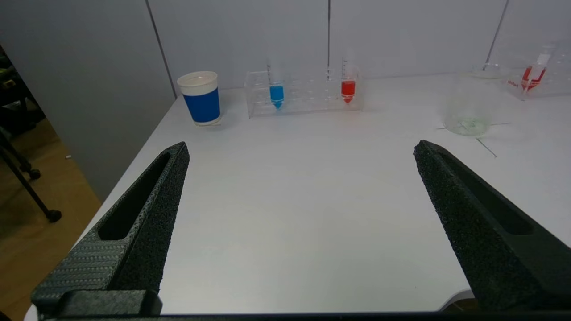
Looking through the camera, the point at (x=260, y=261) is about 33 cm away.
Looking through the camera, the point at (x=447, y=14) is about 63 cm away.
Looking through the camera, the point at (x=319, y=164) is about 46 cm away.
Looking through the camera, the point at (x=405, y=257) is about 31 cm away.
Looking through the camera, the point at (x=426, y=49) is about 68 cm away.
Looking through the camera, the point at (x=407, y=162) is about 45 cm away.
